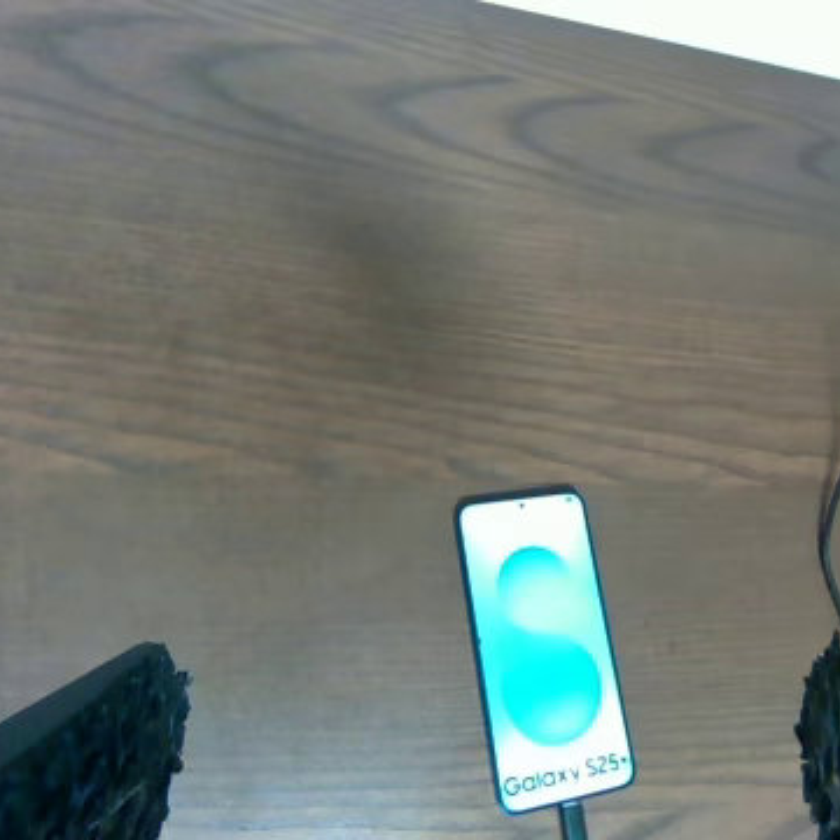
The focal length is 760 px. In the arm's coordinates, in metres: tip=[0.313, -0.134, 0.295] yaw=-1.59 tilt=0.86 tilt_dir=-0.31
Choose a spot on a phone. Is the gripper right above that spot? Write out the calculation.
Phone: at (537, 621)
Going straight down, the gripper lands at: (298, 696)
Offset right in the picture ≈ 0.120 m
Offset up in the picture ≈ 0.038 m
Picture right, in the arm's axes = (cos(yaw), sin(yaw)) = (cos(-1.59), sin(-1.59)) = (-0.019, -1.000)
Picture up, in the arm's axes = (-sin(yaw), cos(yaw)) = (1.000, -0.019)
Move = offset right × picture right + offset up × picture up = 0.120 × (-0.019, -1.000) + 0.038 × (1.000, -0.019) = (0.036, -0.121) m
New position = tip + move = (0.313, -0.134) + (0.036, -0.121) = (0.349, -0.255) m
Distance to move = √(0.036² + (-0.121)²) = 0.126 m
Lined up (within 0.02 m)? 0.126 ≥ 0.02, so no
